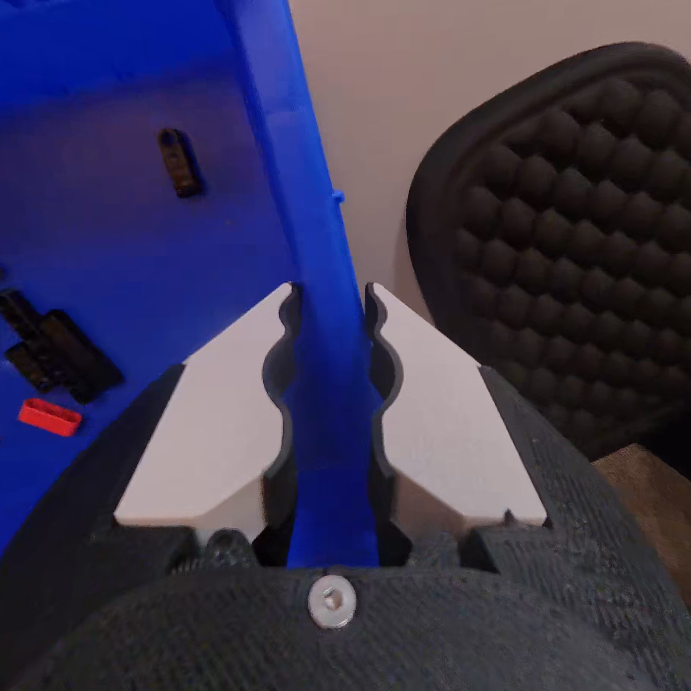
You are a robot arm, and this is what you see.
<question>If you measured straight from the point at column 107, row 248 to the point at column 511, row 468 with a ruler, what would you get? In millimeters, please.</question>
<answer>about 161 mm</answer>
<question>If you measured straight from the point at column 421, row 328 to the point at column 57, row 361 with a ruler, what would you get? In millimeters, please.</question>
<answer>about 152 mm</answer>
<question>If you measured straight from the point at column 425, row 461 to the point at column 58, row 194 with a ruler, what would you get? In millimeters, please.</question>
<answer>about 161 mm</answer>
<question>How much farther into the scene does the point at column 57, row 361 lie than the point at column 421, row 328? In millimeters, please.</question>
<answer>about 57 mm</answer>
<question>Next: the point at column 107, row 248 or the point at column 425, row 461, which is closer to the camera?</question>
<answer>the point at column 425, row 461</answer>
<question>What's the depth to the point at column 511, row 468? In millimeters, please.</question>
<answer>about 74 mm</answer>
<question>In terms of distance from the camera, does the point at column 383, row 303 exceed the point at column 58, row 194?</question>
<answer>no</answer>
